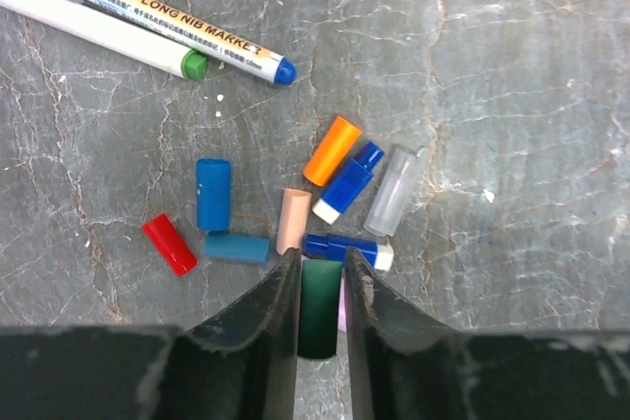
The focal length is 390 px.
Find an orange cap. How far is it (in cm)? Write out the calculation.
Position in the image: (341, 137)
Endpoints: (312, 181), (349, 124)
Apparent size = sqrt((349 - 312)^2 + (181 - 124)^2) = 68 px
Actual size ≈ 3.0 cm
Depth = focal length * actual size / apparent size = 390 * 3.0 / 68 = 17.2 cm
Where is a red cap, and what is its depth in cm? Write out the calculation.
Position in the image: (163, 235)
Endpoints: (152, 220), (189, 271)
Apparent size = sqrt((189 - 152)^2 + (271 - 220)^2) = 63 px
Actual size ≈ 3.0 cm
Depth = focal length * actual size / apparent size = 390 * 3.0 / 63 = 18.6 cm
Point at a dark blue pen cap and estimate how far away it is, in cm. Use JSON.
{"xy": [370, 155], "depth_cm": 16.8}
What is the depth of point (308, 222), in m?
0.186
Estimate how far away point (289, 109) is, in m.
0.173
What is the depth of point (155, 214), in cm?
18.8
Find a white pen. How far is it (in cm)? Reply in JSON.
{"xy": [59, 11], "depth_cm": 15.7}
